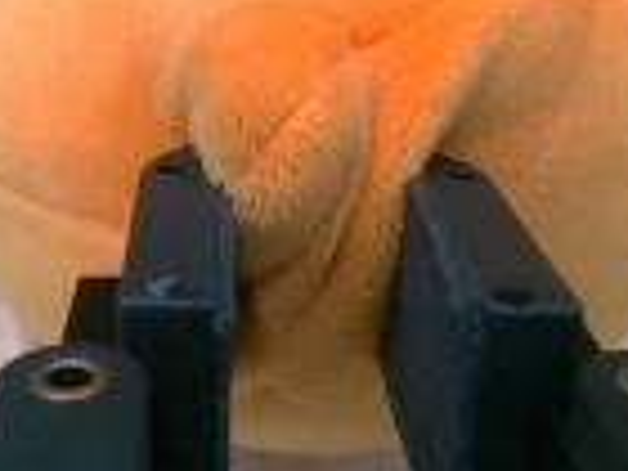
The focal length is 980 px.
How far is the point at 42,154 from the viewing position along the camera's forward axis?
0.097 metres

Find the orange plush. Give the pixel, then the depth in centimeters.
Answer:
(383,42), 9.3 centimeters

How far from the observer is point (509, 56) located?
0.313 ft

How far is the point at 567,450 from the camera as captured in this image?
0.243ft

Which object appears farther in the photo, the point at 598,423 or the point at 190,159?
the point at 190,159

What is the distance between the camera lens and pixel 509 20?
0.094 metres

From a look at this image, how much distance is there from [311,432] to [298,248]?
0.081ft

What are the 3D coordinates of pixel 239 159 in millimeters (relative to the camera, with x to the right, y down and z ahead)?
(-7, -7, 88)

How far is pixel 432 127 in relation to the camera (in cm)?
9.2

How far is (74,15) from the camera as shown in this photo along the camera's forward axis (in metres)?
0.098

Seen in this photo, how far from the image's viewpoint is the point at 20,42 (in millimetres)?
98

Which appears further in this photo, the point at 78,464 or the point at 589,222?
the point at 589,222

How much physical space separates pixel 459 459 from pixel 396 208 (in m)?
0.025

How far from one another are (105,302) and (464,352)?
3.1cm

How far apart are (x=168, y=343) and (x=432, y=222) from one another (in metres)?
0.026

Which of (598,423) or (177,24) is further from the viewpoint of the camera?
(177,24)

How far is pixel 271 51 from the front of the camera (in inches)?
3.44

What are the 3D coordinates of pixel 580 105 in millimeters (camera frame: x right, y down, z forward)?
(27, -13, 101)
